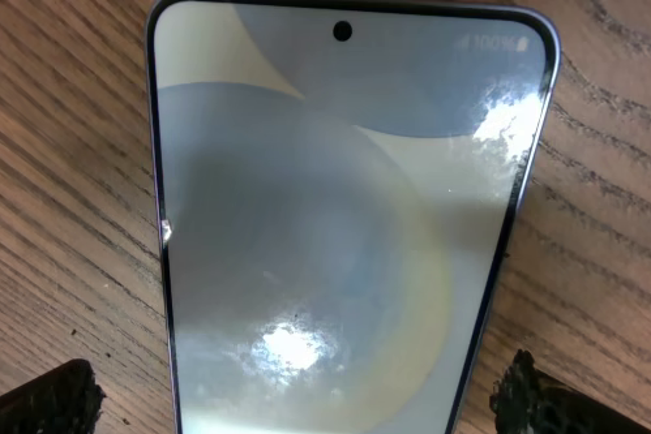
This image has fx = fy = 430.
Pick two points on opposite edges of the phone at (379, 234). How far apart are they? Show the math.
Physical size: about 7.6 cm
Edges: (161, 234), (508, 234)
Size in pixels = 508 - 161 = 347 px
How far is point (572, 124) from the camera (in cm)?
8.5
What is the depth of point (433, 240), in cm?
8.9
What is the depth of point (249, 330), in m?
0.10
